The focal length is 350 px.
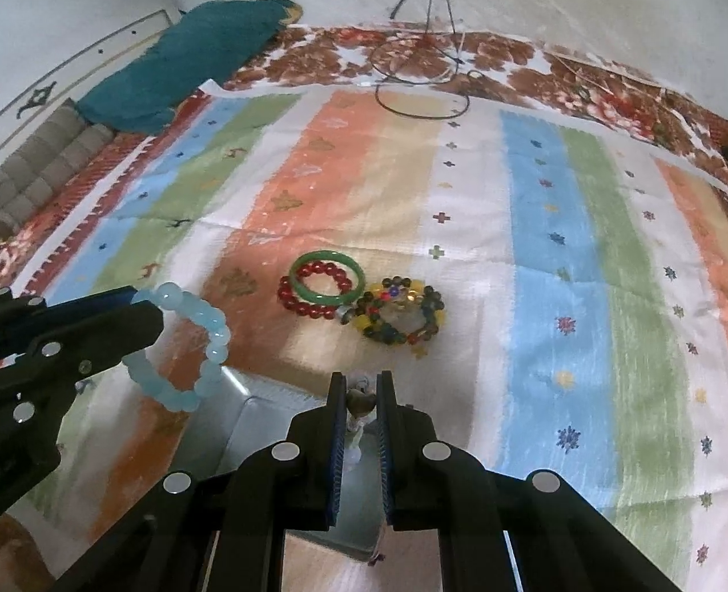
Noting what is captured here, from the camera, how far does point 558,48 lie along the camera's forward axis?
64.4 cm

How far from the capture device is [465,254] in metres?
0.355

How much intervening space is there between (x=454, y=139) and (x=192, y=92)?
58.8 cm

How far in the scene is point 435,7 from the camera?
0.689m

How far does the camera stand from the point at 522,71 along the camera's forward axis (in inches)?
24.84

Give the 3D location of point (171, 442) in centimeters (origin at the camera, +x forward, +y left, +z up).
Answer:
(24.6, 16.3, -12.3)

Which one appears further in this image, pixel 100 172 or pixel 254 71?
pixel 254 71

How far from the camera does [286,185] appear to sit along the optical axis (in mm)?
439

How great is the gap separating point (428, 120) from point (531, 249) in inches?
11.81

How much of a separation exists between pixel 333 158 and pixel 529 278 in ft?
1.012

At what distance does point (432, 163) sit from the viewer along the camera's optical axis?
0.452 m

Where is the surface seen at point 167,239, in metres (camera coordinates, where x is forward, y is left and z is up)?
(0.396, 0.252, 0.074)

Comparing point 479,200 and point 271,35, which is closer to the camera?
point 479,200

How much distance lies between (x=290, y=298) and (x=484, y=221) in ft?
0.761

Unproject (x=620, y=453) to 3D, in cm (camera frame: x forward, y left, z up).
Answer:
(22.1, -22.3, -13.5)

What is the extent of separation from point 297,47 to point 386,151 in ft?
1.870

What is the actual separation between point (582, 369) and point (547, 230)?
0.176 metres

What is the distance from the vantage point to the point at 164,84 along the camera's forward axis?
609 millimetres

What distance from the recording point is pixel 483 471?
2.73 inches

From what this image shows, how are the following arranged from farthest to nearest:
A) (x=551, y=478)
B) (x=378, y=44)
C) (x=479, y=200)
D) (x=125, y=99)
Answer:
(x=378, y=44)
(x=125, y=99)
(x=479, y=200)
(x=551, y=478)

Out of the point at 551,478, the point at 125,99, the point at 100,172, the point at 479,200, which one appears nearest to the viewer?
the point at 551,478

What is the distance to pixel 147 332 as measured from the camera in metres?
0.111

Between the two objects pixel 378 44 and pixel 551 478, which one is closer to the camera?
pixel 551 478
